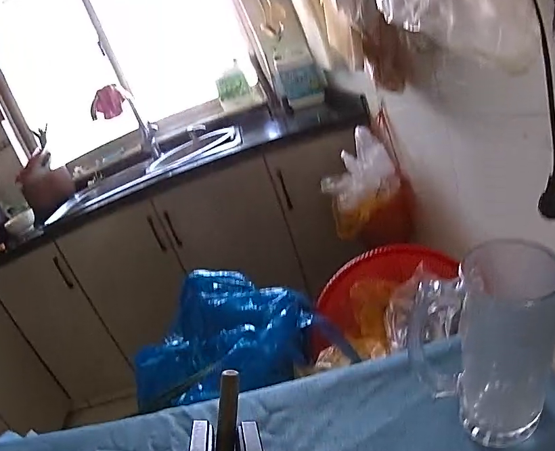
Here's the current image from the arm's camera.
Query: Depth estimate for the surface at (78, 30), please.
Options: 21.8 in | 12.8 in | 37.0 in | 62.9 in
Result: 62.9 in
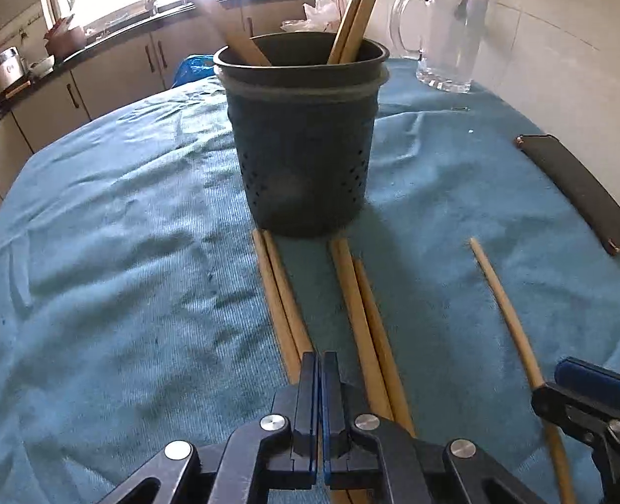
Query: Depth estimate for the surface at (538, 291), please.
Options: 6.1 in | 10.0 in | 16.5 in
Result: 6.1 in
